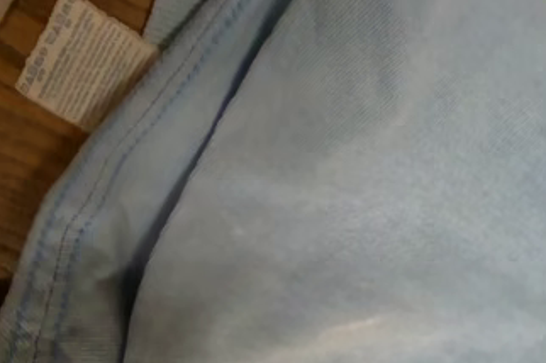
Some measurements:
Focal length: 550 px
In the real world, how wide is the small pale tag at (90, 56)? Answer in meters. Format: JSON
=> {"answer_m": 0.023}
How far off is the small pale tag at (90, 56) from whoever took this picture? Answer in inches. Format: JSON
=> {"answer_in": 5.2}
